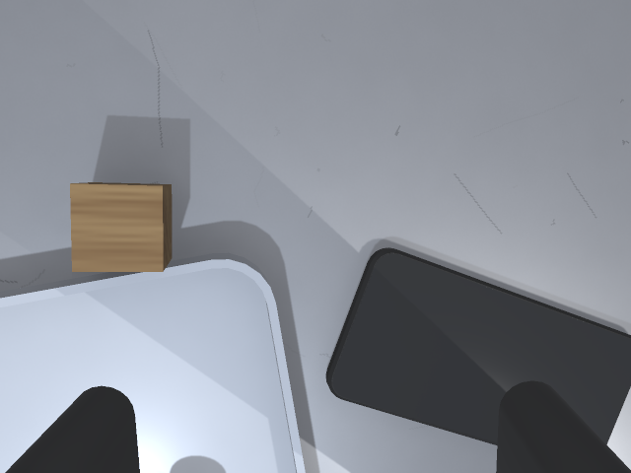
farther of the surface at 571,103 and the block at 120,227 = The surface at 571,103.
closer to camera (the surface at 58,93 vs the phone at 468,350) = The surface at 58,93.
camera depth of the surface at 173,293 = 23.4 cm.
